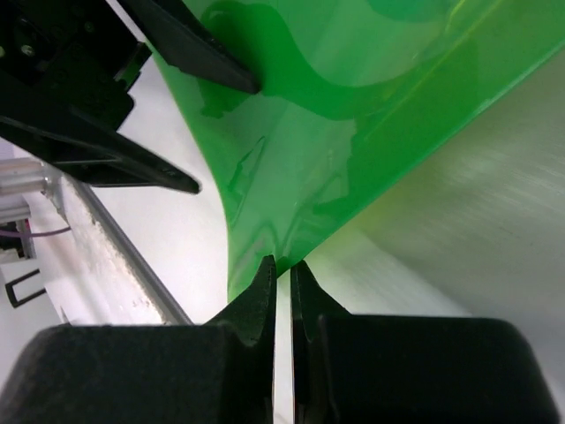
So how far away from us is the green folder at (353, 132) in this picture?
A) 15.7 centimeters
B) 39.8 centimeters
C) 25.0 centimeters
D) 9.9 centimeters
A
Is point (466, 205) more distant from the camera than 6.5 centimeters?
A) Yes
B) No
A
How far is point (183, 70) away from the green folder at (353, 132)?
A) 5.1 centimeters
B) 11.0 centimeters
B
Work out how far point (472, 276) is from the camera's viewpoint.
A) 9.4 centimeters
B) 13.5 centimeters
B
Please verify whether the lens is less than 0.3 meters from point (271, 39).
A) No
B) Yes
B
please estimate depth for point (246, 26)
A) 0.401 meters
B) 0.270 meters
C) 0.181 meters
C
